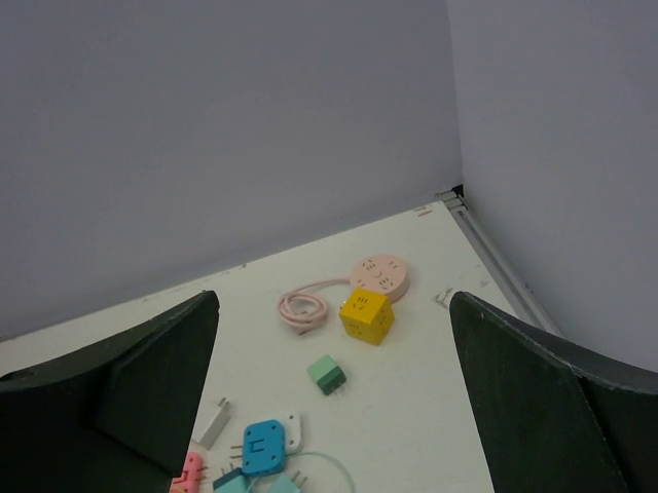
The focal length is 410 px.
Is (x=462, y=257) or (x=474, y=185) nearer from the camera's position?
(x=462, y=257)

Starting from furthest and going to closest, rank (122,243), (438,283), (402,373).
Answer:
(122,243) → (438,283) → (402,373)

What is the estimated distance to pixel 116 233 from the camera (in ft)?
2.708

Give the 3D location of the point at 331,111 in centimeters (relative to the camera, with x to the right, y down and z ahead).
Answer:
(-1.0, -25.8, 73.6)

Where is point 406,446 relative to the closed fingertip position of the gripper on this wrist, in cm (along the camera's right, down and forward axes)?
(9.0, 22.8, 36.2)

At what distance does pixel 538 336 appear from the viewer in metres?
0.098

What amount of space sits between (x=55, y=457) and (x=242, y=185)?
76.7cm

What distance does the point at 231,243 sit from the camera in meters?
0.886

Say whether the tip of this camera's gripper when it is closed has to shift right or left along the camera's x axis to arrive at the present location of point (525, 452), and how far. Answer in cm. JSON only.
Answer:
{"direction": "right", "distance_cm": 4.4}

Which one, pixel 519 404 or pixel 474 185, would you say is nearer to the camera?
pixel 519 404

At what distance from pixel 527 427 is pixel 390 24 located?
707 mm

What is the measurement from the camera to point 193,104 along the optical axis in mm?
690

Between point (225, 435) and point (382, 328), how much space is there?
11.12 inches

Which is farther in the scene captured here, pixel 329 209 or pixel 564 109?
pixel 329 209

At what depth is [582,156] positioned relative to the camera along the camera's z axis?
435 millimetres

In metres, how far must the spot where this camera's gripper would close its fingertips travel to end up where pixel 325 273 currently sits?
0.638

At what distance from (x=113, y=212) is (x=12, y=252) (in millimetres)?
234

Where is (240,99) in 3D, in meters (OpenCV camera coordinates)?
(-0.168, -0.267, 0.697)

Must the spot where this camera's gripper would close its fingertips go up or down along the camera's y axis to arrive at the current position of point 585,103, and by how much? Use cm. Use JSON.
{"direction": "up", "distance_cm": 16.9}

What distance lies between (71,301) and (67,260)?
125mm

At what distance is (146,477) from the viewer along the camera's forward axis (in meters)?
0.094

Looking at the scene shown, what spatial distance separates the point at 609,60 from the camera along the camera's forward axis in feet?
1.167

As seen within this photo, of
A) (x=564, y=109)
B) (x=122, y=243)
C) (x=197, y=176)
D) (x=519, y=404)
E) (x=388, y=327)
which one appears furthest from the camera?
(x=122, y=243)

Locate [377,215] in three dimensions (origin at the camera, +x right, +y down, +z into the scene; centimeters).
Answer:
(8.8, -8.2, 88.0)

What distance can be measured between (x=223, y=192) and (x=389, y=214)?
34.8 cm

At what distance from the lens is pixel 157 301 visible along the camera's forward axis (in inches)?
34.00

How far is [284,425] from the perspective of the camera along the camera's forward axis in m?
0.574
